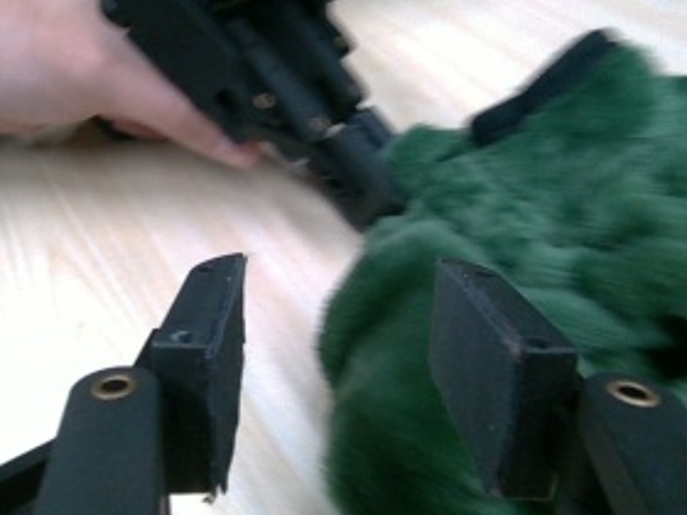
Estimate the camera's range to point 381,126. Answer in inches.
8.1
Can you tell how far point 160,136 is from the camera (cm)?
24.4
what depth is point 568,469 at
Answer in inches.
2.9
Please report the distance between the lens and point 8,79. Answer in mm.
189
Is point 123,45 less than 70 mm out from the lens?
no
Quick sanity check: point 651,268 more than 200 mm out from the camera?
no
